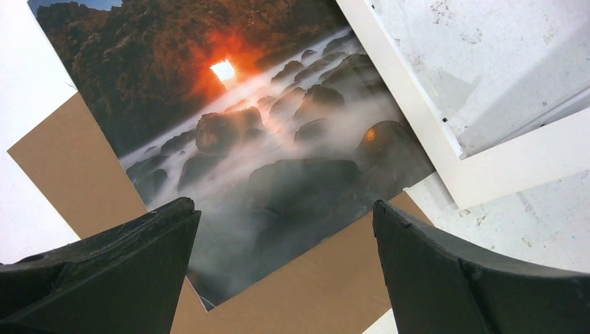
- Please estimate how far point [392, 76] lies from the brown board seen at [62, 167].
- 0.372 meters.
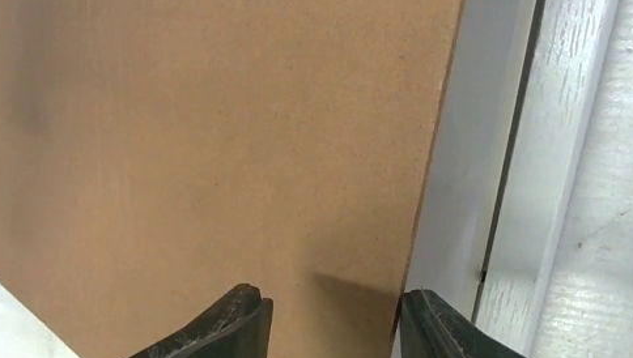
- Please estimate how far point [343, 276] lies from the board seen at [211, 110].
- 0.076 meters.
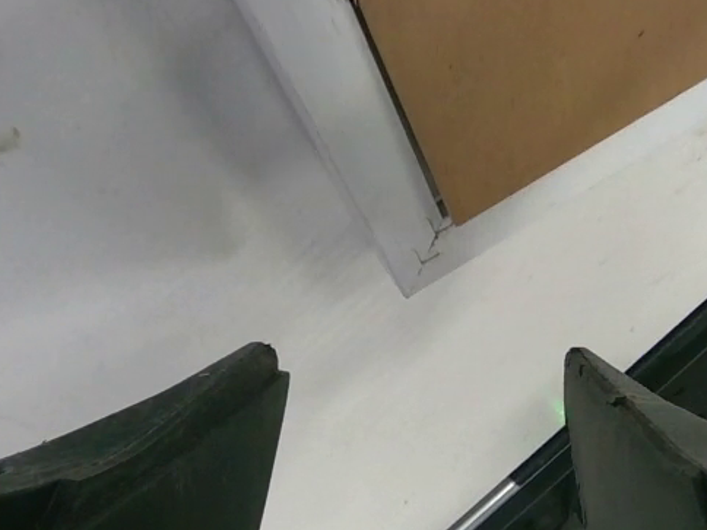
- Please estimate how far point [580, 302] lies from the metal rail seen at [703, 352].
- 0.091 meters.
